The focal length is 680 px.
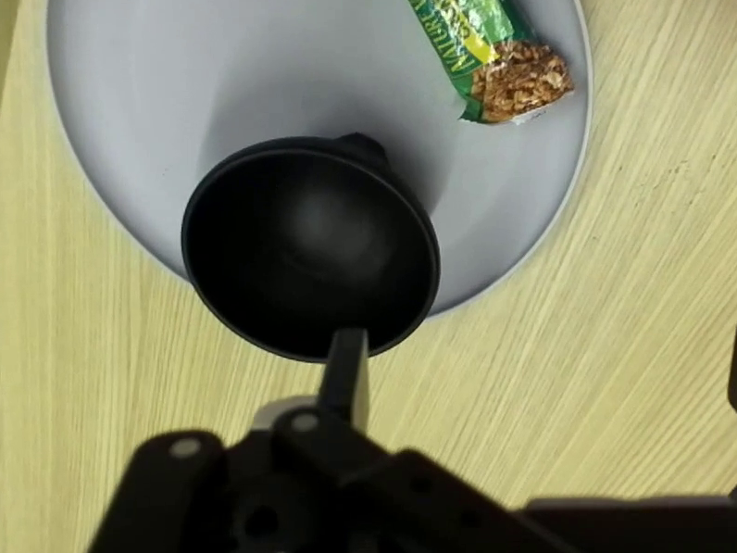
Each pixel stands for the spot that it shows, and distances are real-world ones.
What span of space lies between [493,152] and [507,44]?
6.3 cm

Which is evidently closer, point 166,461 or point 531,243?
point 166,461

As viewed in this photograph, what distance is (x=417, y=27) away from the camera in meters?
0.317

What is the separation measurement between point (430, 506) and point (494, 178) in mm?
282

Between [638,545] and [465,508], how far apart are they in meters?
0.023

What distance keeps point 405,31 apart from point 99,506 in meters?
0.440

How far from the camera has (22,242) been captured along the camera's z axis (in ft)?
1.386

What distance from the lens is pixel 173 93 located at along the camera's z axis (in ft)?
1.160

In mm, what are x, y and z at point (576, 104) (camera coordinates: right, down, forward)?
(100, -83, 316)

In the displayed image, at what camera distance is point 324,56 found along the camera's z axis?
33.2cm

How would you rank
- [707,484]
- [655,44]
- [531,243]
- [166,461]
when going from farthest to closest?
[707,484] > [531,243] > [655,44] > [166,461]

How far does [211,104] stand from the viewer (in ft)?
1.160

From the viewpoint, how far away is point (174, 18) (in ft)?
1.093

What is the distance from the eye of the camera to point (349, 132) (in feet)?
1.149

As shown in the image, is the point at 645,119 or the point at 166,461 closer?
the point at 166,461

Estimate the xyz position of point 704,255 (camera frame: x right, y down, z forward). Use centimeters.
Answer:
(18.5, -1.2, 36.0)

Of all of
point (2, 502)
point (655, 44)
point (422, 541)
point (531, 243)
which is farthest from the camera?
point (2, 502)

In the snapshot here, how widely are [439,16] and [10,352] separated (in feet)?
1.192

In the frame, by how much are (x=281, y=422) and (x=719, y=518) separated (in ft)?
0.223

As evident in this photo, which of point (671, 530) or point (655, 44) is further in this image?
point (655, 44)

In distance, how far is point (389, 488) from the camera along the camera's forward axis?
0.090 m

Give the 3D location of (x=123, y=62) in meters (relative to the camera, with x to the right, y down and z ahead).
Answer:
(-0.121, -0.107, 0.348)

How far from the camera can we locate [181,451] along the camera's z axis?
107 millimetres
